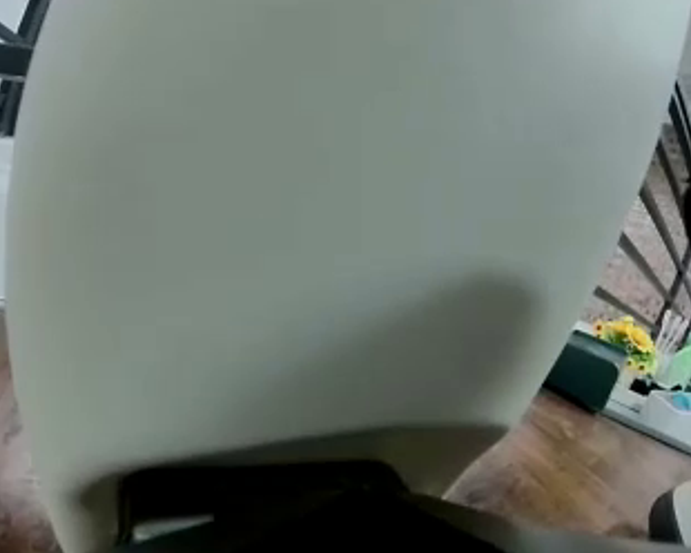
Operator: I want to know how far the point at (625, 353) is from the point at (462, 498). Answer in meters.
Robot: 0.792 m
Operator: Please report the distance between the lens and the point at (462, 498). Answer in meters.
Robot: 0.238 m
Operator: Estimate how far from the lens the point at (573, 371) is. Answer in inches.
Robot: 22.8 in
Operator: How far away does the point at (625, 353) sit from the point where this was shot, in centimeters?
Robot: 70.5 cm
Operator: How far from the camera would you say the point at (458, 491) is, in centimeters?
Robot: 24.6 cm
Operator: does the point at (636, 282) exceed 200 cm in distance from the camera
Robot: yes
